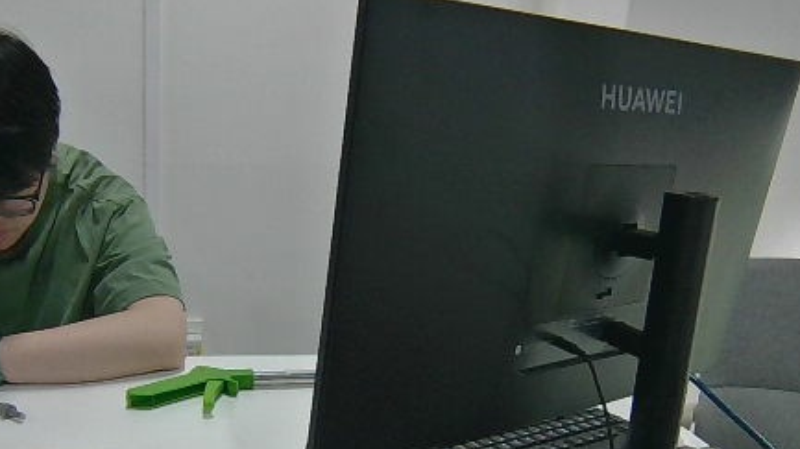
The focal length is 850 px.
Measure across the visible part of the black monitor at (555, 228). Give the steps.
Real size ≈ 31.0 cm
Edges: (532, 420), (581, 24)
Size in pixels = √((581 - 532)² + (420 - 24)²) = 399 px
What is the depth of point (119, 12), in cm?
212.4
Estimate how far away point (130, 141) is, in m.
2.228
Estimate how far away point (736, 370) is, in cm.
162.4
